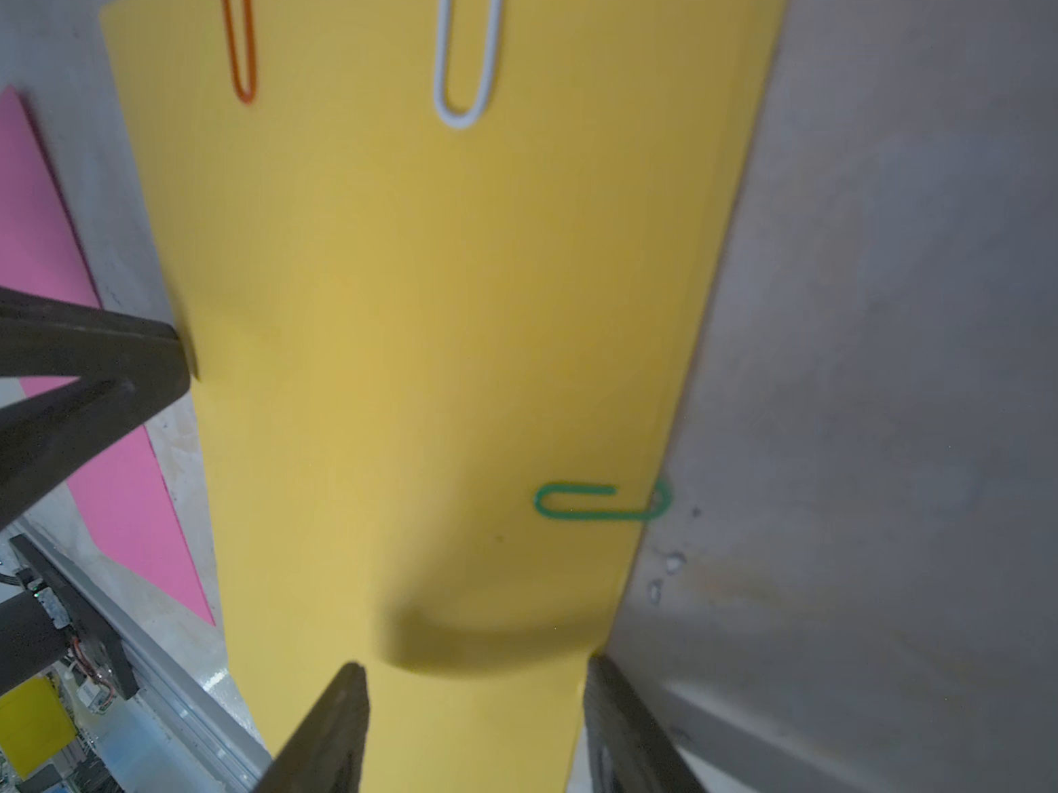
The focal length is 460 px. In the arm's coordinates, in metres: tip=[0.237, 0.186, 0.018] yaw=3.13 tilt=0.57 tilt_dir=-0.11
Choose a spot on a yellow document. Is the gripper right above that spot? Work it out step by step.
Yellow document: pixel (440, 294)
Where the gripper would land: (501, 644)
Error right in the image ≈ -0.012 m
Error up in the image ≈ 0.071 m
Image right, in the arm's axes = (cos(yaw), sin(yaw)) = (cos(3.13), sin(3.13)) = (-1.000, 0.012)
Image up, in the arm's axes = (-sin(yaw), cos(yaw)) = (-0.012, -1.000)
Move = error right * image right + error up * image up = -0.012 * (-1.000, 0.012) + 0.071 * (-0.012, -1.000) = (0.011, -0.071) m
Goal = tip + move = (0.237, 0.186) + (0.011, -0.071) = (0.248, 0.115) m
Distance to move = sqrt(0.011^2 + (-0.071)^2) = 0.072 m
Lined up (within 0.02 m)? 0.072 >= 0.02, so no
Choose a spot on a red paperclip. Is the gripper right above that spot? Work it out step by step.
Red paperclip: pixel (246, 93)
Where the gripper would land: (501, 644)
Error right in the image ≈ -0.055 m
Error up in the image ≈ 0.101 m
Image right, in the arm's axes = (cos(yaw), sin(yaw)) = (cos(3.13), sin(3.13)) = (-1.000, 0.012)
Image up, in the arm's axes = (-sin(yaw), cos(yaw)) = (-0.012, -1.000)
Move = error right * image right + error up * image up = -0.055 * (-1.000, 0.012) + 0.101 * (-0.012, -1.000) = (0.054, -0.102) m
Goal = tip + move = (0.237, 0.186) + (0.054, -0.102) = (0.291, 0.084) m
Distance to move = sqrt(0.054^2 + (-0.102)^2) = 0.115 m
Lined up (within 0.02 m)? 0.115 >= 0.02, so no
